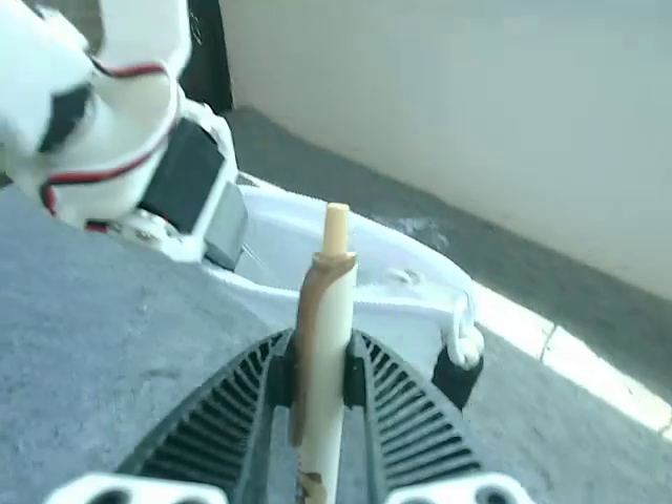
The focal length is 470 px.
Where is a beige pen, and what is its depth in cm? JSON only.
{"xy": [322, 284], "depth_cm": 11.2}
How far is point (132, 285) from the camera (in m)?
0.433
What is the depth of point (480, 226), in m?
0.522
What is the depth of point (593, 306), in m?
0.428
